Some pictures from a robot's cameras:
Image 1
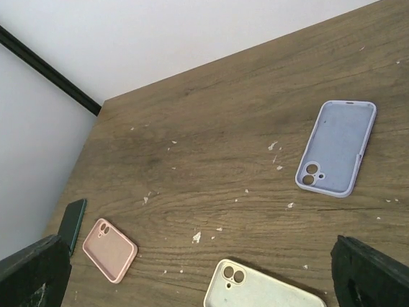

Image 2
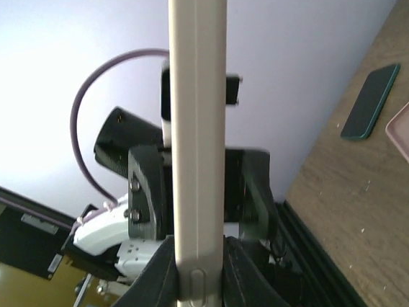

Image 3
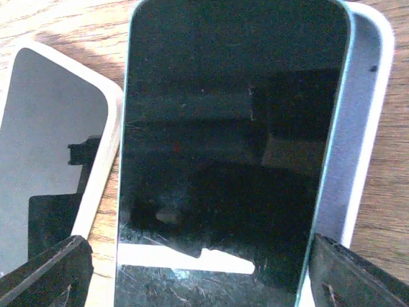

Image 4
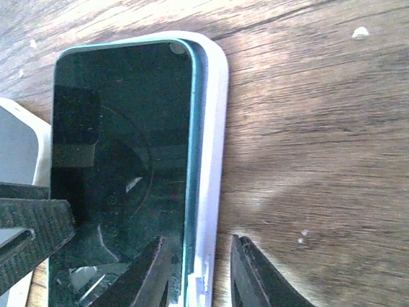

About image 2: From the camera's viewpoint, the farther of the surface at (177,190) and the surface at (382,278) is the surface at (382,278).
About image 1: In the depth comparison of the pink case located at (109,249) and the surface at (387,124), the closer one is the surface at (387,124).
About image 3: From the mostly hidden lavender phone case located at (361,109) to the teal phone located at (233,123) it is forty-two millimetres.
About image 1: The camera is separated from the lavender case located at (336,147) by four hundred twelve millimetres.
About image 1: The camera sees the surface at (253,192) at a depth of four hundred fifty-three millimetres.
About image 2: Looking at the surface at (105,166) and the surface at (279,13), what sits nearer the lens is the surface at (105,166).
